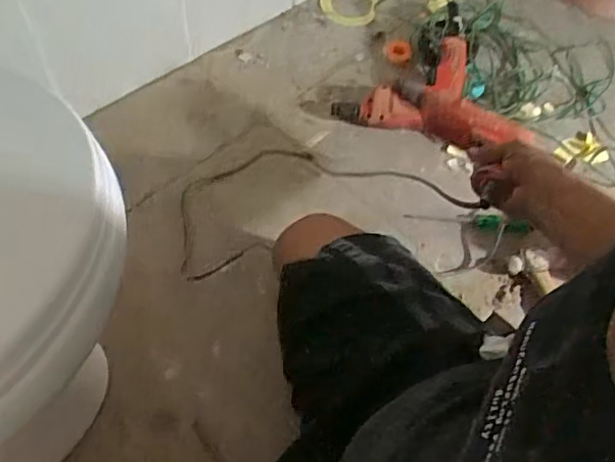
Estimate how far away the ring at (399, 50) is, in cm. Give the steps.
Edge pixels: (384, 51), (412, 51)
True size ≈ 5.5 cm
Size in the image = 412 - 384 = 28 px
Focal length ≈ 600 px
Distance from the camera = focal length * true size / size in the image = 600 * 5.5 / 28 = 117.9 cm
